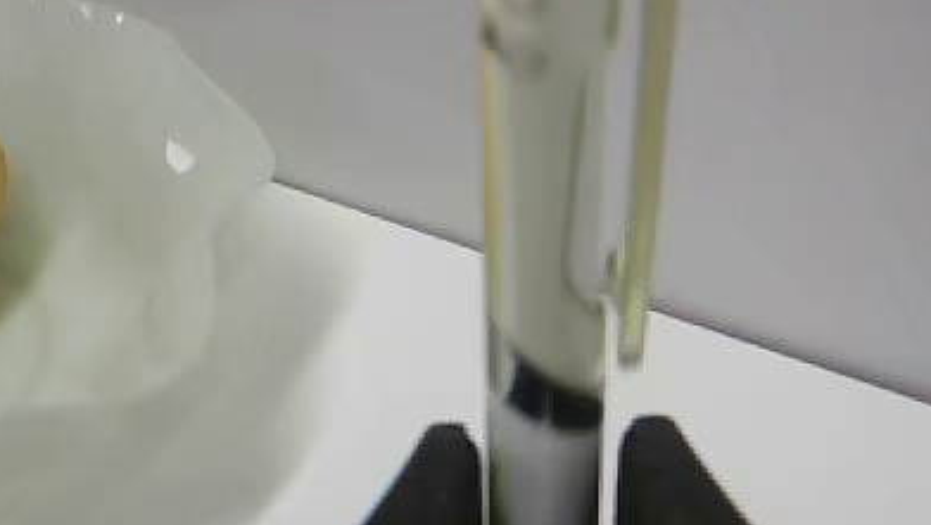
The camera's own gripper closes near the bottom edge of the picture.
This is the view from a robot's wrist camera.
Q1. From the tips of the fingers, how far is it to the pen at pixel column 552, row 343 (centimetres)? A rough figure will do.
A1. 3

